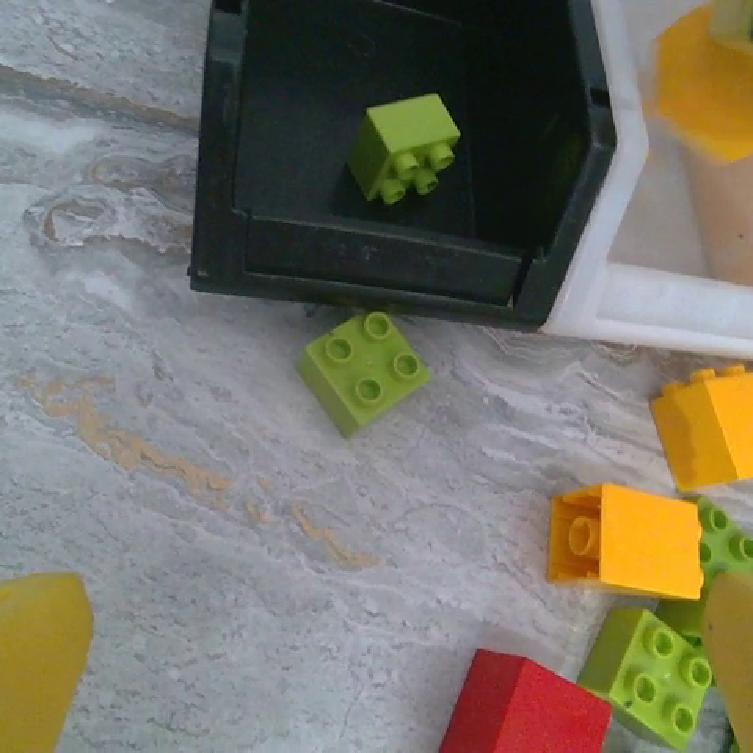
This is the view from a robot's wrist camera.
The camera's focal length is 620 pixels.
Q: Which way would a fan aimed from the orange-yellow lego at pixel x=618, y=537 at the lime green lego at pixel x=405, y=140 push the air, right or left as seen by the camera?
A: left
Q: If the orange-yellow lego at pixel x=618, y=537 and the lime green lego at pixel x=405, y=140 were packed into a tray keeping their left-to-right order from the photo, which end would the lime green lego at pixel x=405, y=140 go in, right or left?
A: left
